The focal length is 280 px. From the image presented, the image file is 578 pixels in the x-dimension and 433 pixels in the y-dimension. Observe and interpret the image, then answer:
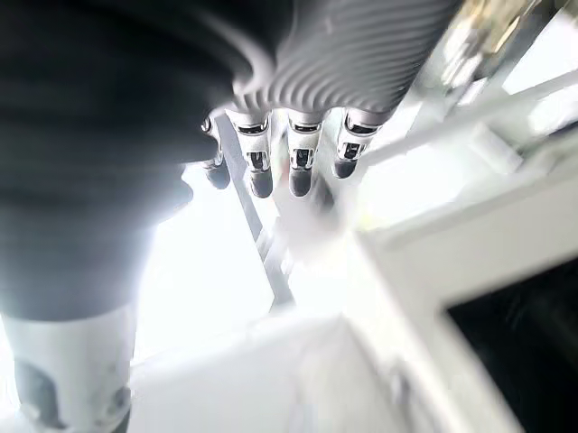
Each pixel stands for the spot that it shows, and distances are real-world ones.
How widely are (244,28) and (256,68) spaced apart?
0.013m

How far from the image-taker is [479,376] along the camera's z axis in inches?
11.99

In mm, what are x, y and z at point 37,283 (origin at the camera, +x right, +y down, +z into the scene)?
(-43, 9, 51)

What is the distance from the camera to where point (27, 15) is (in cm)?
4.1

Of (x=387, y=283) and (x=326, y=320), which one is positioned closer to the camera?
(x=387, y=283)

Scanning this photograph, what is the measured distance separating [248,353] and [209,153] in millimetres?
871

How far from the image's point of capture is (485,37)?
31.89 inches

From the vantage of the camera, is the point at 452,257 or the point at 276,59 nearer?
the point at 276,59

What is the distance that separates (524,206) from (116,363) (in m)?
0.496

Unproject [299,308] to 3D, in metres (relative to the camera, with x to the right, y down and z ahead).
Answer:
(0.073, 0.241, 0.874)

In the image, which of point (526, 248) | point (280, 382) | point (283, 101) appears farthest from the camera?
point (280, 382)

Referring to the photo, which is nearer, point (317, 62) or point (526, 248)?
point (317, 62)

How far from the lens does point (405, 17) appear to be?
0.051 m

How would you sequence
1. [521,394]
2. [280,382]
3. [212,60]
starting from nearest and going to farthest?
[212,60] < [521,394] < [280,382]

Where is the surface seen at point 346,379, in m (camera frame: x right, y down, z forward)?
(0.190, 0.400, 0.765)

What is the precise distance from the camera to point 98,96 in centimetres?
4.3

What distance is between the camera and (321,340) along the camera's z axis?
32.28 inches

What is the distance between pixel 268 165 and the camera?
0.160m

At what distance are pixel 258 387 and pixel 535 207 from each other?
743 millimetres

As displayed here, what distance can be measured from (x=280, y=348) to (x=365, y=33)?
86.9 cm

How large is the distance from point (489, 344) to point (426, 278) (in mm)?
93

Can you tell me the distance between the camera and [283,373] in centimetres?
80.0

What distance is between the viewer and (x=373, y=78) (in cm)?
6.1
